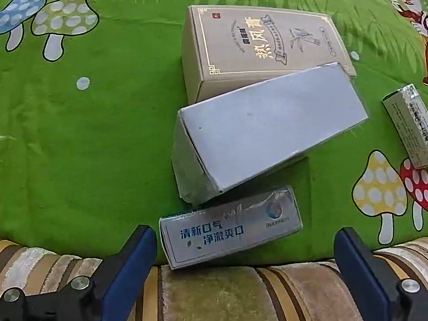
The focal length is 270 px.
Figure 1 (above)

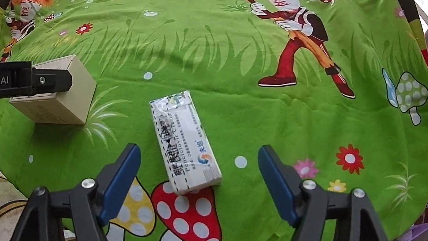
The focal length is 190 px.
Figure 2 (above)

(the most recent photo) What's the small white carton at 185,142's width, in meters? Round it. 0.03
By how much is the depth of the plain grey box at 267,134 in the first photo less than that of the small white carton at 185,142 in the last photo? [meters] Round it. 0.02
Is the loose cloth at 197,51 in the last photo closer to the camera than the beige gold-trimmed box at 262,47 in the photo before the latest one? no
